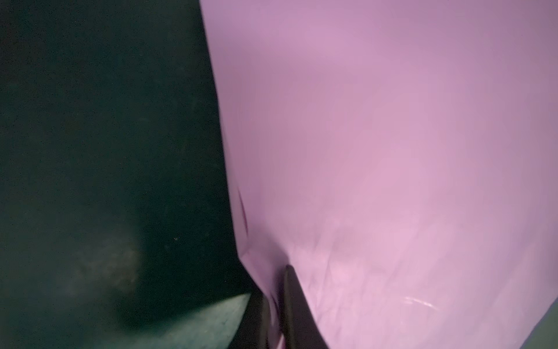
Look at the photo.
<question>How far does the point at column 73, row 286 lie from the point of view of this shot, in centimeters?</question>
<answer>The camera is 6.8 centimetres from the point at column 73, row 286.</answer>
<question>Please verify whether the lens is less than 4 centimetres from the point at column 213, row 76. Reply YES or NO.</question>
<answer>NO.</answer>
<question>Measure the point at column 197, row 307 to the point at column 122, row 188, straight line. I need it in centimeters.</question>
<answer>Just about 5.7 centimetres.</answer>
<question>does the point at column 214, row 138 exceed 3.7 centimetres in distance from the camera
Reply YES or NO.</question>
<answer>YES.</answer>
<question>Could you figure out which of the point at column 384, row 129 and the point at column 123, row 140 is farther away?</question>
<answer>Farther: the point at column 384, row 129</answer>
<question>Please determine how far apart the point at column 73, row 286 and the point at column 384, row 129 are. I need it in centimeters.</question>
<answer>roughly 13.6 centimetres</answer>
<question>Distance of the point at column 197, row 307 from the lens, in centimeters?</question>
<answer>Estimated at 8.5 centimetres.</answer>
